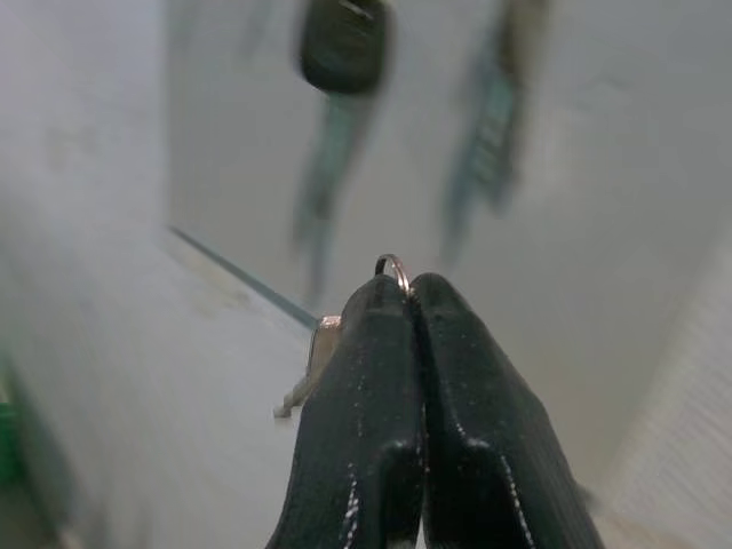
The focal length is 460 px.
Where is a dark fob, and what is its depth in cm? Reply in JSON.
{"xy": [347, 31], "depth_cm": 14.1}
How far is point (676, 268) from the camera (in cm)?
11.0
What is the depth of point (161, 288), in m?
0.322
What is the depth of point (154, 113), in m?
0.270
